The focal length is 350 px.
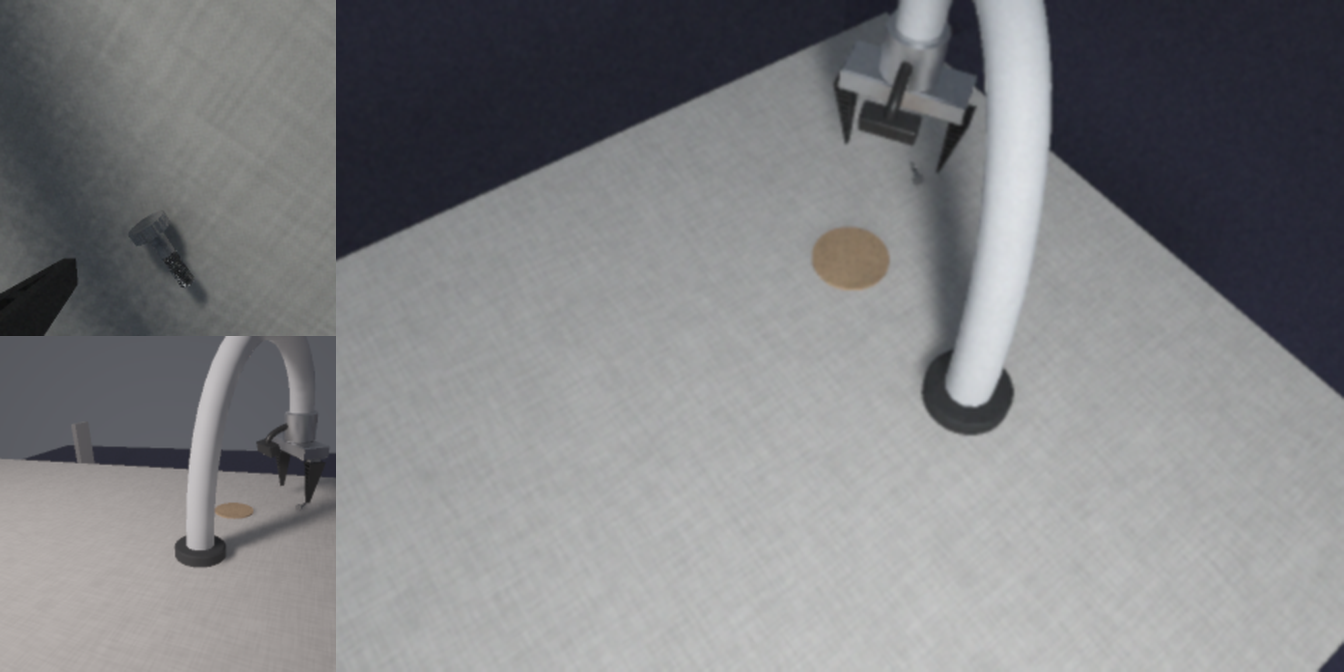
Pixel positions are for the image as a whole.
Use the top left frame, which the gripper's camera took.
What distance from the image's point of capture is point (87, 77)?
131mm

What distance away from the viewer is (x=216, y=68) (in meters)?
0.120

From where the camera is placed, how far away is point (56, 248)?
154 mm

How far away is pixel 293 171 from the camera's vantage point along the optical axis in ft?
0.411

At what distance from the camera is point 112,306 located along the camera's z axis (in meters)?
0.158

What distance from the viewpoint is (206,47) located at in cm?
11.9

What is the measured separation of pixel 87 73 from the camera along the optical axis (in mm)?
131
